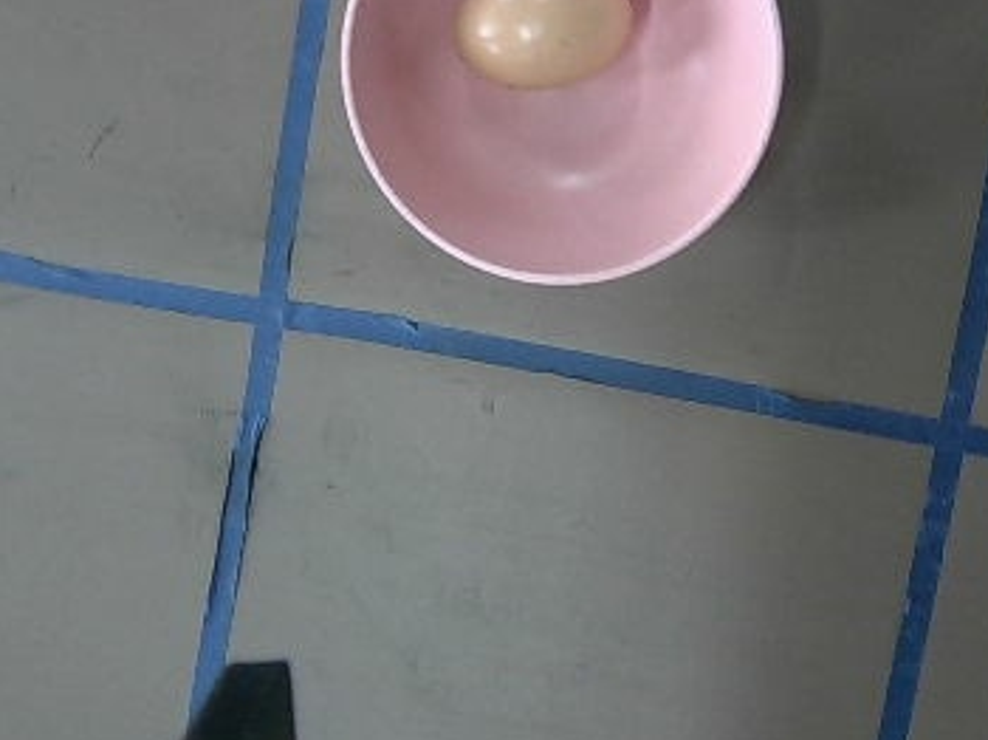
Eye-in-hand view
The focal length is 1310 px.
So if I just push forward from here, do I pass within 5 cm of the egg?
nope
Given the gripper's current pointing direction, how far ahead of the fingertips is the egg? Answer in a sentence.
The forward offset of the egg from the gripper's fingertips along the gripper's axis is 26.7 cm.
